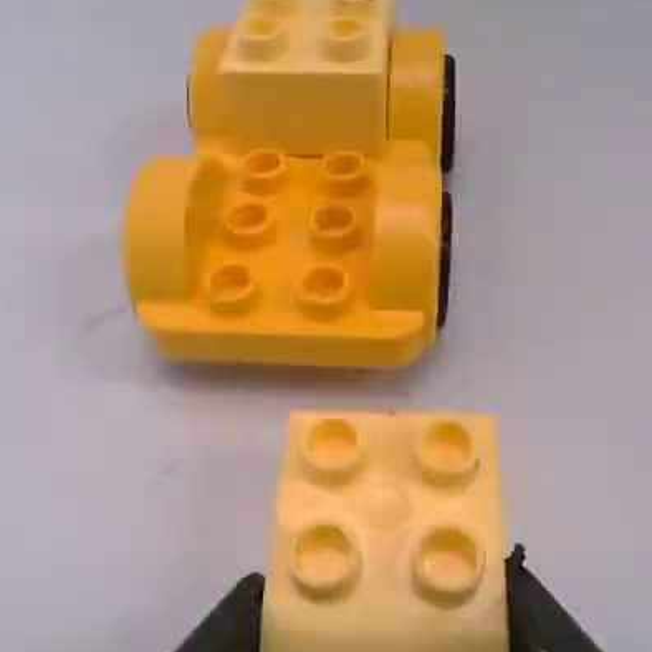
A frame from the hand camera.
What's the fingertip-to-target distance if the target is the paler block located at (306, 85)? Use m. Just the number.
0.097
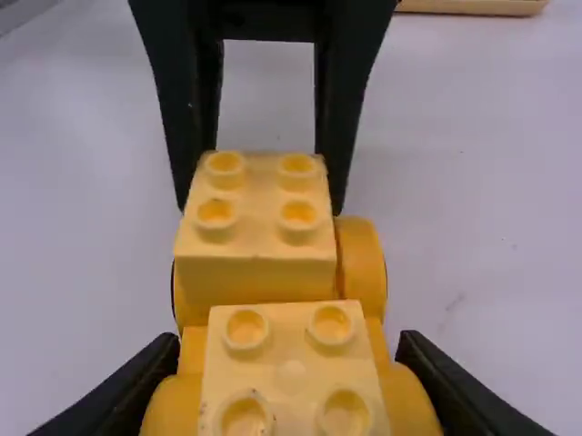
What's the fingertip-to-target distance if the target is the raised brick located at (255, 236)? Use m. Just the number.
0.038
